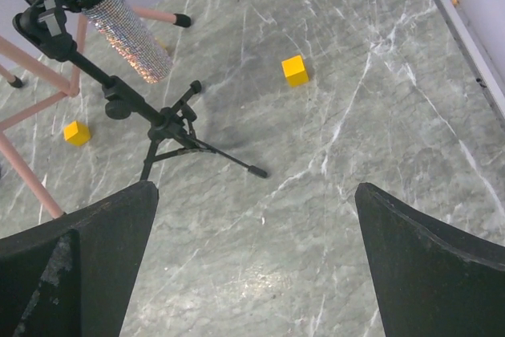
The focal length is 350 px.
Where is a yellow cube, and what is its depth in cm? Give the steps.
Position in the image: (292, 64)
Opposite edges: (290, 58), (299, 84)
Size in pixels = √((299 - 290)² + (84 - 58)²) = 28 px
Real size ≈ 3.4 cm
Distance from the camera = focal length · real size / size in pixels = 350 · 3.4 / 28 = 42.5 cm
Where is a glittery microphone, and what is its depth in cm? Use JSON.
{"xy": [115, 20], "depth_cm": 32.1}
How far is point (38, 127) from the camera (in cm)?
58.5
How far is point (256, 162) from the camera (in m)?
0.420
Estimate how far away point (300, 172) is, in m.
0.396
